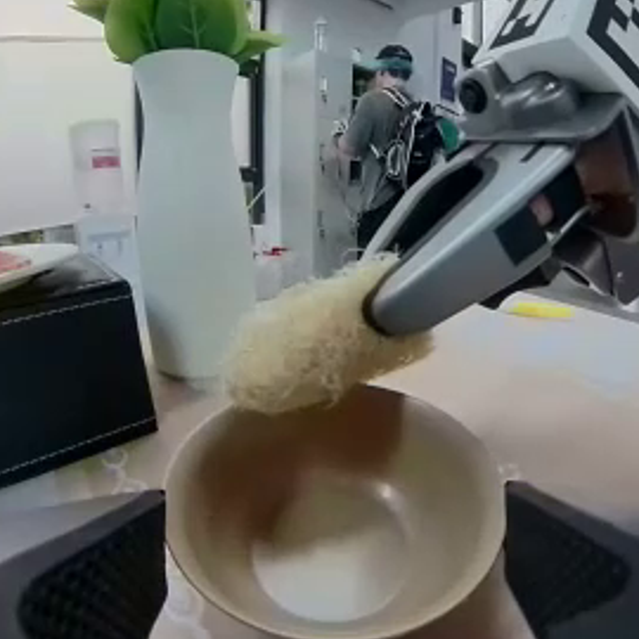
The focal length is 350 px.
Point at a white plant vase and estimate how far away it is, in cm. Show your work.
Pixel: (192, 211)
Edges: (137, 218), (246, 209)
Apparent size = √((246 - 137)² + (218 - 209)²) = 109 px
Physical size ≈ 7.8 cm
Distance from the camera = focal length × physical size / apparent size = 350 × 7.8 / 109 = 25.0 cm
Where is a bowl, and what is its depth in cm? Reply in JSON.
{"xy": [344, 521], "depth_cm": 14.4}
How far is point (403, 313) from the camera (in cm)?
13.8
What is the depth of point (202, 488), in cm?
12.6
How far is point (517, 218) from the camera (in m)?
0.119
